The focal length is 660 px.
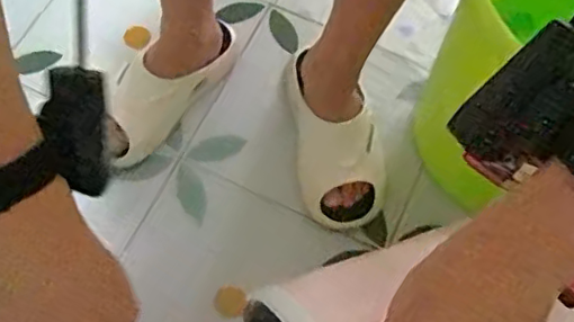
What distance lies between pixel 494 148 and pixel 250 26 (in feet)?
2.366

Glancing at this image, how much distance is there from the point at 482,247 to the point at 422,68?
0.708 m

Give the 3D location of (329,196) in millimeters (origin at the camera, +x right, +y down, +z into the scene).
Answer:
(51, 45, 844)

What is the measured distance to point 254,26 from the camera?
3.286 ft

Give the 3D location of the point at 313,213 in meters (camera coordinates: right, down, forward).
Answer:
(0.032, 0.068, 0.855)

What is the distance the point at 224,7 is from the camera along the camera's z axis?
1.022 metres

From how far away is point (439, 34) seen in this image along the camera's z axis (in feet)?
3.264

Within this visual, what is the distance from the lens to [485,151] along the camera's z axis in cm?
32.4

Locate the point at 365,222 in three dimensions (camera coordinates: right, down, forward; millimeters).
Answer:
(97, 78, 854)

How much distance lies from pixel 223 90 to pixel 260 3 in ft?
0.552

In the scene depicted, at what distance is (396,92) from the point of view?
1007mm

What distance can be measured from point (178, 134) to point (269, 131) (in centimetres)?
13.1

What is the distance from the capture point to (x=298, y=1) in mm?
1043

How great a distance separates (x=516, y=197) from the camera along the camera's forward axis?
0.317m

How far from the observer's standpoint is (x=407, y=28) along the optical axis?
995mm

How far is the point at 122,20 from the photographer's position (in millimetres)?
1055

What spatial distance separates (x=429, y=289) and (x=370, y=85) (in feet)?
2.293

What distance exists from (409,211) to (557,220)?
0.579m
